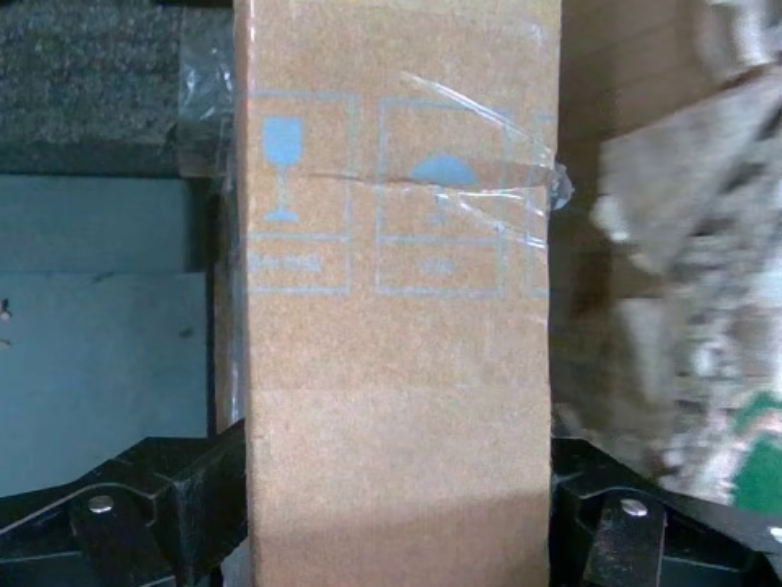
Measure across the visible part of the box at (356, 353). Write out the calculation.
Real size ≈ 5.2 cm
Edge pixels: (246, 353), (546, 353)
Size in the image = 546 - 246 = 300 px
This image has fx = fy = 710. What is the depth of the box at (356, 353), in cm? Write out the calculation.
Distance = focal length × real size / size in the image = 710 × 5.2 / 300 = 12.3 cm
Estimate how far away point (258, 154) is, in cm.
11.3
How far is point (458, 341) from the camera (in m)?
0.120
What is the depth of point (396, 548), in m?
0.121
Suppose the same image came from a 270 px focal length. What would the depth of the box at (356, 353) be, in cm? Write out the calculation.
Distance = focal length × real size / size in the image = 270 × 5.2 / 300 = 4.7 cm
